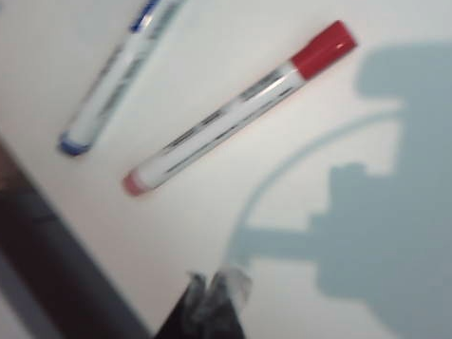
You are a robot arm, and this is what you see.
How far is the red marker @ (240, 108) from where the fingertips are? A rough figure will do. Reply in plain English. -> approx 15 cm
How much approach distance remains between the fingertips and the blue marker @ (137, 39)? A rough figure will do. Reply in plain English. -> That'd be 17 cm.
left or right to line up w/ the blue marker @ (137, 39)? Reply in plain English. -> Going by the photo, left.
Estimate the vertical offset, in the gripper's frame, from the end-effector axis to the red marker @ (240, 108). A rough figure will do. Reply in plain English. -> You'd move 4 cm down.
